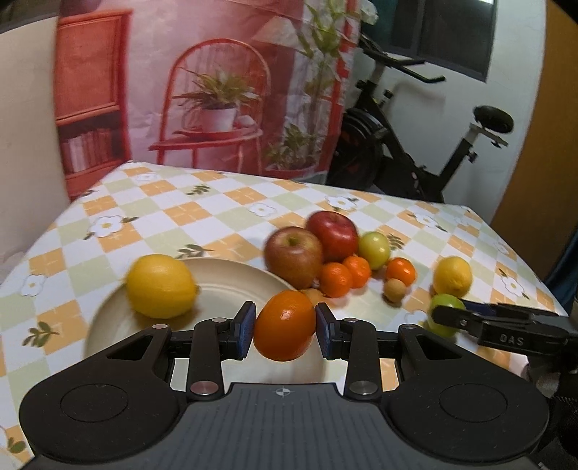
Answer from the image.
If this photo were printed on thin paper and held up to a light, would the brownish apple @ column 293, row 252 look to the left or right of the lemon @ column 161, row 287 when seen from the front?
Right
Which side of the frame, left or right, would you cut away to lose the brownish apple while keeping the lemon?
Right
